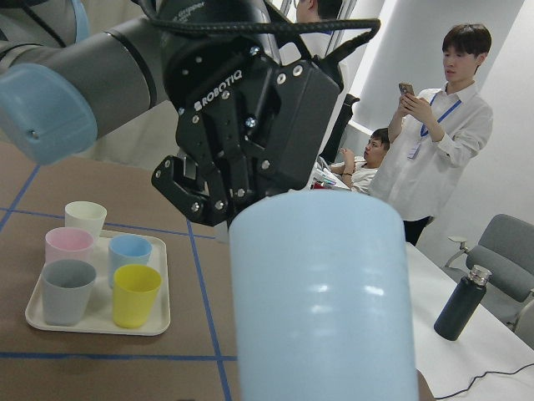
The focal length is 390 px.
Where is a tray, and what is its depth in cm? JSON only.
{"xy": [97, 321], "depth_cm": 62.7}
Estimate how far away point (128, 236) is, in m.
0.728
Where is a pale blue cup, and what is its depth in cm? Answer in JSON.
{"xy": [128, 248], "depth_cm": 72.6}
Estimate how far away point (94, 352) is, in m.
0.572
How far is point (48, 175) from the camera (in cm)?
103.7
